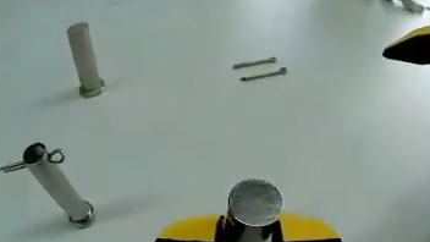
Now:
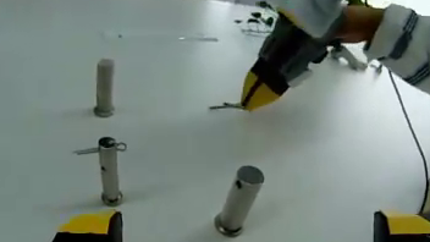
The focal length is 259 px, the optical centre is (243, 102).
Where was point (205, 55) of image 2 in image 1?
[235, 4]
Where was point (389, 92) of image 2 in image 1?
out of view
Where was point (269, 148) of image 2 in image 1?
[313, 120]
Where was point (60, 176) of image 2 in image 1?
[31, 184]
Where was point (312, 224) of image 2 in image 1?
[368, 240]
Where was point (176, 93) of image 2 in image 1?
[189, 53]
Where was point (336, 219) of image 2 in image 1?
[402, 228]
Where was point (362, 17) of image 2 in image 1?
moved
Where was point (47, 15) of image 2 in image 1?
out of view
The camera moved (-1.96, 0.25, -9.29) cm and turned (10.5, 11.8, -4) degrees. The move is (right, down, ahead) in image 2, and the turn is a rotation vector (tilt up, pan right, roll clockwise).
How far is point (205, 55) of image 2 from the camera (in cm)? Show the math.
Match in image 1: (235, 4)
Lens distortion: too large to triangulate
Depth ≈ 52.3 cm
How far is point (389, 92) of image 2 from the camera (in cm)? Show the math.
Match in image 1: out of view, so can't triangulate
Depth ≈ 74.9 cm
